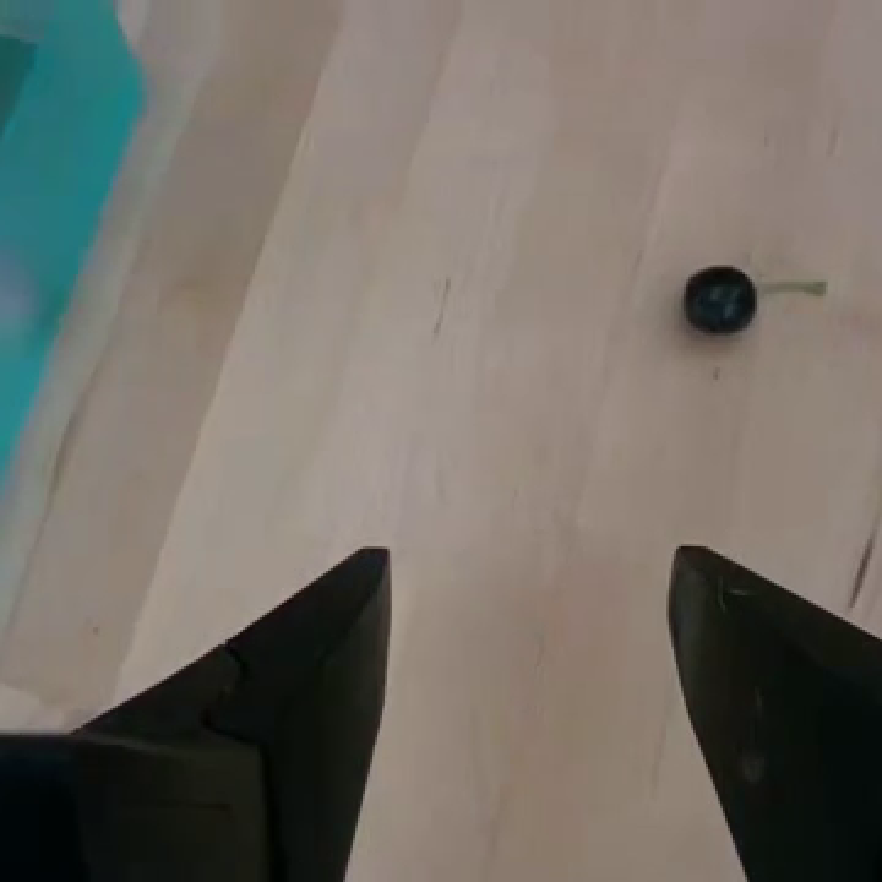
(1) Grasp planning: width of the small dark round fruit at pixel (721, 292)?
A. 2.4 centimetres
B. 4.4 centimetres
C. 1.3 centimetres
Solution: A.
(2) How far away does the small dark round fruit at pixel (721, 292) sit from the point where this was shot?
A. 27.5 centimetres
B. 115.3 centimetres
C. 56.3 centimetres
D. 13.4 centimetres
Solution: A.
